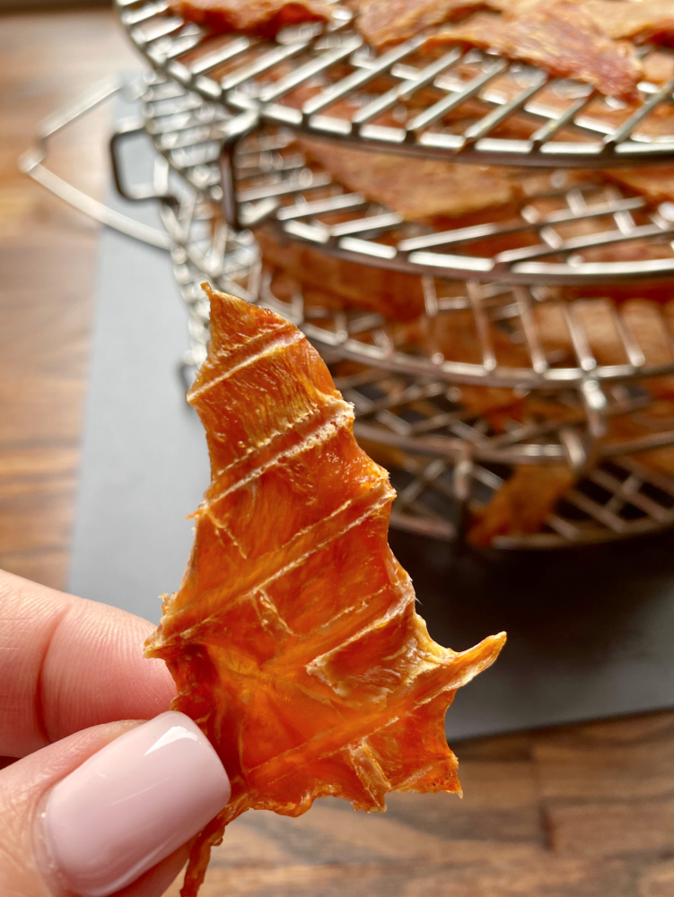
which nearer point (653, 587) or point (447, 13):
Point (447, 13).
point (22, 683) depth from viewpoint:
26.9 centimetres.
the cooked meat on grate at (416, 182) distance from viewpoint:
30.6 centimetres.
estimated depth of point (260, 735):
21.4 centimetres.
